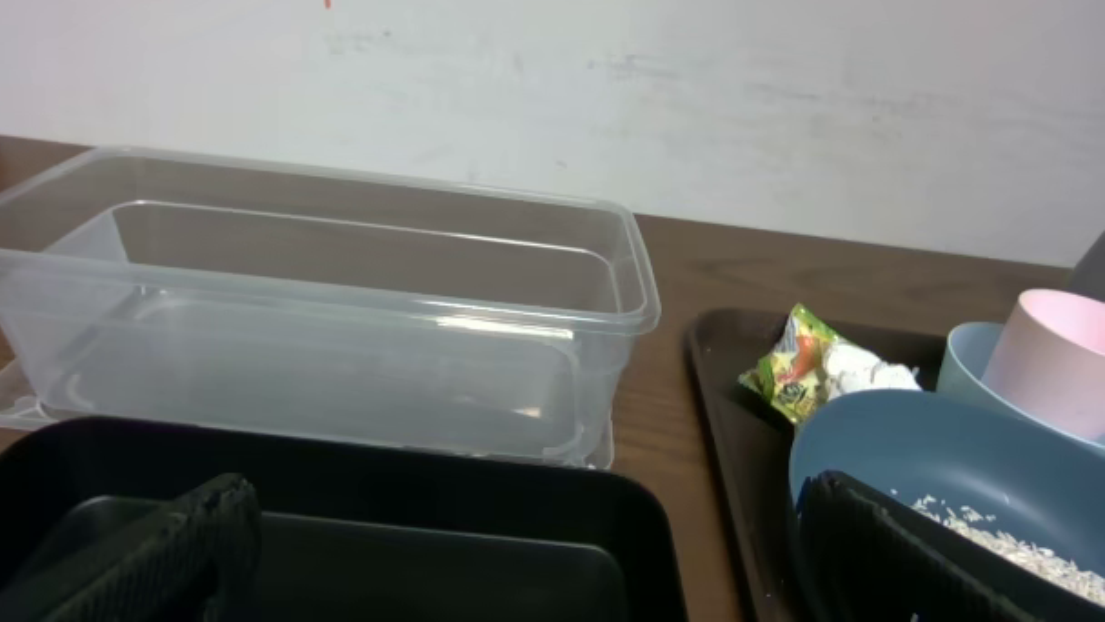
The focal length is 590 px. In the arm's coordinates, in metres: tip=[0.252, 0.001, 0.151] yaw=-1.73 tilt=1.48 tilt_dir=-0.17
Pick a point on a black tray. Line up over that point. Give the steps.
Black tray: pixel (411, 537)
Spot straight below the gripper: below the picture
Error right in the picture: about -0.030 m
Error up in the picture: about 0.105 m
Picture right, in the arm's axes = (cos(yaw), sin(yaw)) = (cos(-1.73), sin(-1.73)) = (-0.159, -0.987)
Picture up, in the arm's axes = (-sin(yaw), cos(yaw)) = (0.987, -0.159)
Move = error right * picture right + error up * picture up = -0.030 * (-0.159, -0.987) + 0.105 * (0.987, -0.159) = (0.108, 0.013) m
New position = tip + move = (0.252, 0.001) + (0.108, 0.013) = (0.360, 0.014) m
Length of the move = sqrt(0.108^2 + 0.013^2) = 0.109 m
Lined up already (within 0.02 m)? 0.109 >= 0.02, so no
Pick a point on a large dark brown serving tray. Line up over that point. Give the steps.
Large dark brown serving tray: pixel (731, 333)
Spot straight below the gripper: below the picture
Error right in the picture: about 0.171 m
Error up in the picture: about 0.288 m
Picture right, in the arm's axes = (cos(yaw), sin(yaw)) = (cos(-1.73), sin(-1.73)) = (-0.159, -0.987)
Picture up, in the arm's axes = (-sin(yaw), cos(yaw)) = (0.987, -0.159)
Move = error right * picture right + error up * picture up = 0.171 * (-0.159, -0.987) + 0.288 * (0.987, -0.159) = (0.257, -0.215) m
New position = tip + move = (0.252, 0.001) + (0.257, -0.215) = (0.509, -0.214) m
Length of the move = sqrt(0.257^2 + (-0.215)^2) = 0.335 m
Lined up already (within 0.02 m)? 0.335 >= 0.02, so no
